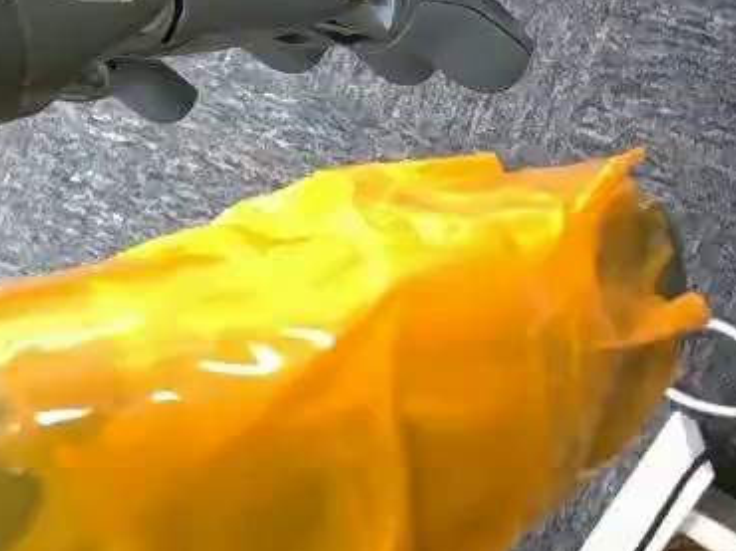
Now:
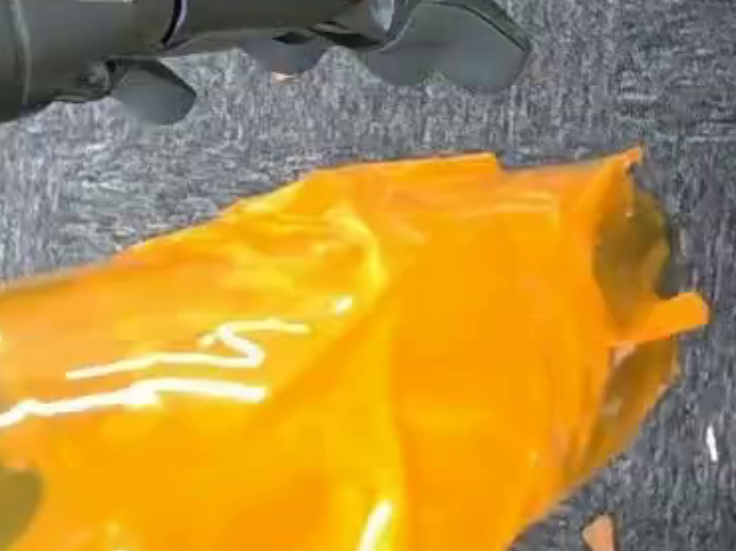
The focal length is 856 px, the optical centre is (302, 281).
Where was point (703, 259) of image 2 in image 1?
hidden
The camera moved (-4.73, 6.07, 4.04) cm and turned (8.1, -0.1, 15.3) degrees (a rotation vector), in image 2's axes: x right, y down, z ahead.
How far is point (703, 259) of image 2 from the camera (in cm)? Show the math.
In image 1: hidden, so can't triangulate
Estimated depth ≈ 60.3 cm
